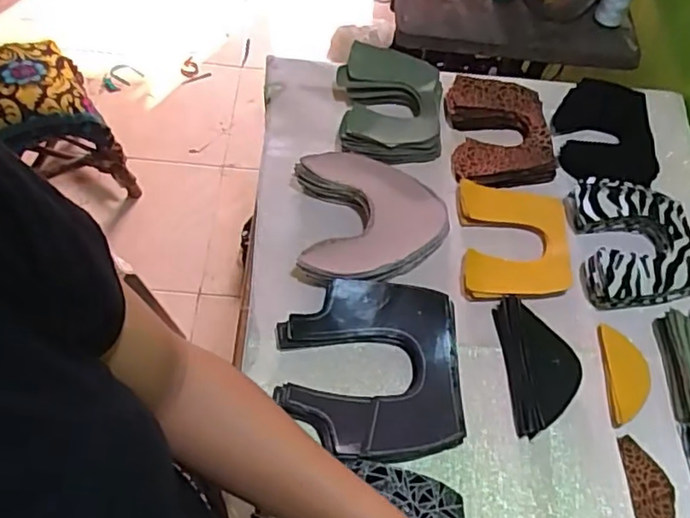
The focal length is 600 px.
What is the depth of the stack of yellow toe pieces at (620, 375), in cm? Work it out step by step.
Edge pixels: (602, 323), (618, 428)
Actual span ≈ 11.3 cm
Apparent span = √((618 − 602)² + (428 − 323)²) = 106 px
Depth = focal length × actual span / apparent span = 600 × 11.3 / 106 = 64.0 cm
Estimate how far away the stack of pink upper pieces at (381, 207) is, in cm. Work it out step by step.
Edge pixels: (294, 166), (448, 232)
Actual span ≈ 19.5 cm
Apparent span = √((448 − 294)² + (232 − 166)²) = 168 px
Depth = focal length × actual span / apparent span = 600 × 19.5 / 168 = 69.6 cm
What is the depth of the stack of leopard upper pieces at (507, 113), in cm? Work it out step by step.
Edge pixels: (451, 159), (556, 159)
Actual span ≈ 14.1 cm
Apparent span = 556 − 451 = 105 px
Depth = focal length × actual span / apparent span = 600 × 14.1 / 105 = 80.6 cm
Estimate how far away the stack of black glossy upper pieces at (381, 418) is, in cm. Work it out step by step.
Edge pixels: (273, 390), (460, 389)
Actual span ≈ 19.2 cm
Apparent span = √((460 − 273)² + (390 − 389)²) = 187 px
Depth = focal length × actual span / apparent span = 600 × 19.2 / 187 = 61.6 cm
